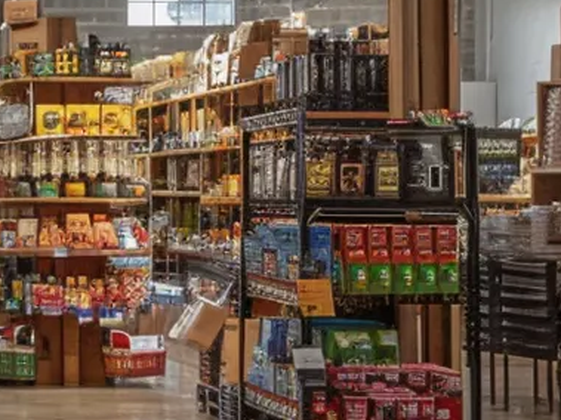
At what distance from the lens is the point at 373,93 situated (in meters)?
6.24

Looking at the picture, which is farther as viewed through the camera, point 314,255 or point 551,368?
point 551,368

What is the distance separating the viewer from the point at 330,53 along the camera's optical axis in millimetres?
6292

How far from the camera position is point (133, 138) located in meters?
11.1

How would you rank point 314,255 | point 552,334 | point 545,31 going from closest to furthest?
point 314,255 < point 552,334 < point 545,31

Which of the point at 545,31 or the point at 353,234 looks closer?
the point at 353,234

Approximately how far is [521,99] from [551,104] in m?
10.1

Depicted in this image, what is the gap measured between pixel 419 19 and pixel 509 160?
8813 mm

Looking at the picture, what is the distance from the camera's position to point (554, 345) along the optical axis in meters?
9.70

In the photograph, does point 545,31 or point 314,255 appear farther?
point 545,31

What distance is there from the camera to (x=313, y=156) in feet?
19.2

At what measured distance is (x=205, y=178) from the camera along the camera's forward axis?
44.8 ft

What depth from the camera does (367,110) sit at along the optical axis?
624cm

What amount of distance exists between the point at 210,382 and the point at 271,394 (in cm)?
285

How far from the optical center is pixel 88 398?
9728mm

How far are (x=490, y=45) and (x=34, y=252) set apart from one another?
41.7 feet

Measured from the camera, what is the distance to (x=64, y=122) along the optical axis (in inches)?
421

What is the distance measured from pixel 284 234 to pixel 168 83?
845 centimetres

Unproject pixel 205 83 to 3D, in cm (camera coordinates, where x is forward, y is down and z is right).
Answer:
(1283, -109, -66)

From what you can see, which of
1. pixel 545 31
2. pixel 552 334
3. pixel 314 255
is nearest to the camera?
pixel 314 255

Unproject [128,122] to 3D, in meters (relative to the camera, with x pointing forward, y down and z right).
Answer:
(10.90, -0.65, -1.12)

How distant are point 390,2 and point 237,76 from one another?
4645 millimetres

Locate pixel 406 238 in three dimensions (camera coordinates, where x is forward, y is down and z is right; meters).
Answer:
(5.86, 0.11, 0.45)
